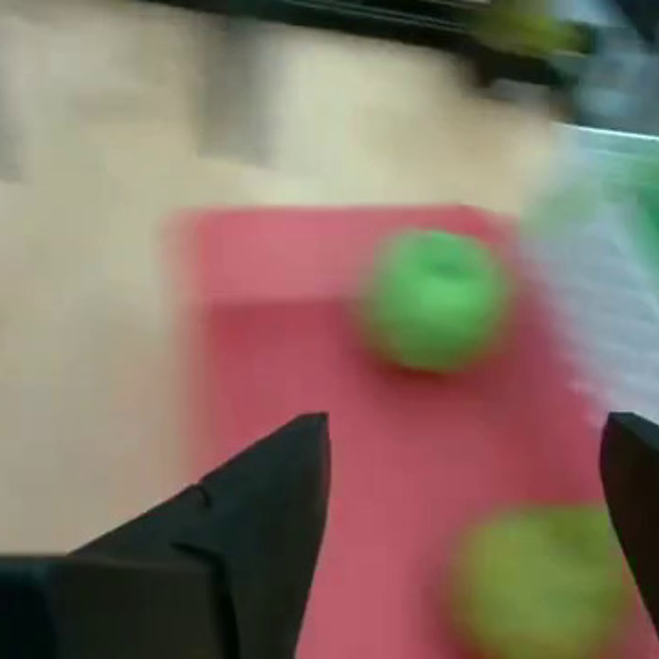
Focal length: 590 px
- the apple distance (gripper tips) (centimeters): 19.4
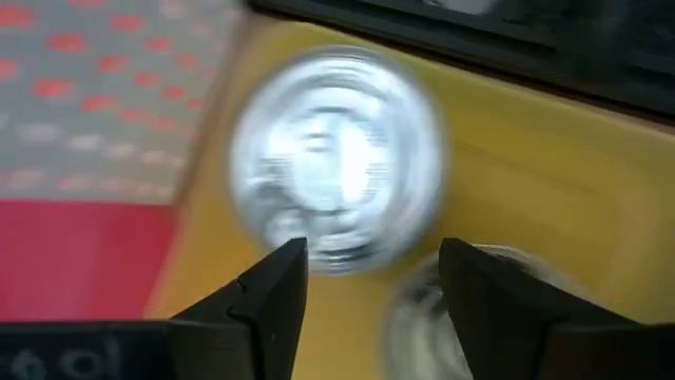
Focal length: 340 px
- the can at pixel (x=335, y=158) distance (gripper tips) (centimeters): 3.4
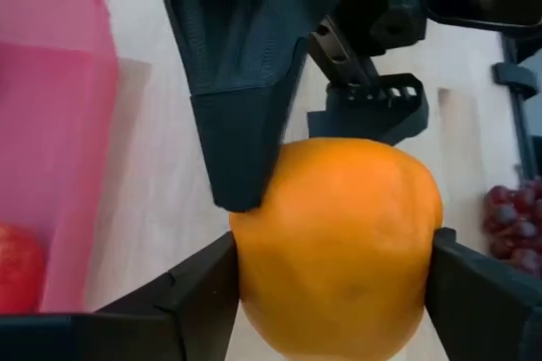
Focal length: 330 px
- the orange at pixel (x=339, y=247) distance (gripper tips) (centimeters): 2.5
